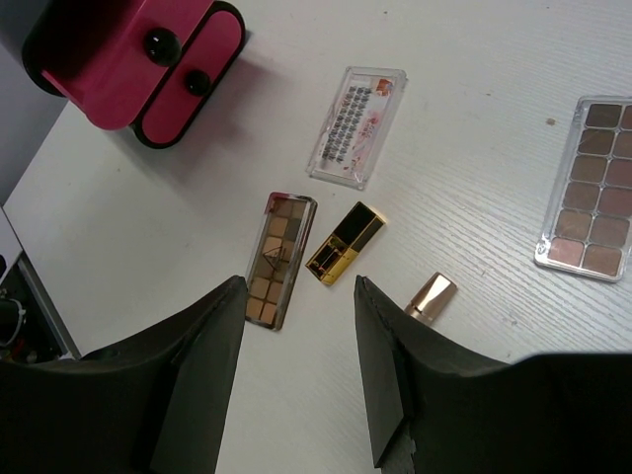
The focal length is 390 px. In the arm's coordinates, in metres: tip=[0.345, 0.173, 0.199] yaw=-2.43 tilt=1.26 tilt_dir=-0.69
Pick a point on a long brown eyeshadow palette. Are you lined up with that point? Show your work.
Long brown eyeshadow palette: at (288, 216)
Going straight down, the gripper lands at: (415, 332)
Error right in the image ~ -0.116 m
Error up in the image ~ 0.116 m
Image right, in the arm's axes = (cos(yaw), sin(yaw)) = (cos(-2.43), sin(-2.43)) = (-0.757, -0.653)
Image up, in the arm's axes = (-sin(yaw), cos(yaw)) = (0.653, -0.757)
Move = error right * image right + error up * image up = -0.116 * (-0.757, -0.653) + 0.116 * (0.653, -0.757) = (0.164, -0.012) m
Goal = tip + move = (0.345, 0.173) + (0.164, -0.012) = (0.509, 0.161) m
Length of the move = sqrt(0.164**2 + (-0.012)**2) = 0.164 m
Lined up (within 0.02 m)? 0.164 >= 0.02, so no
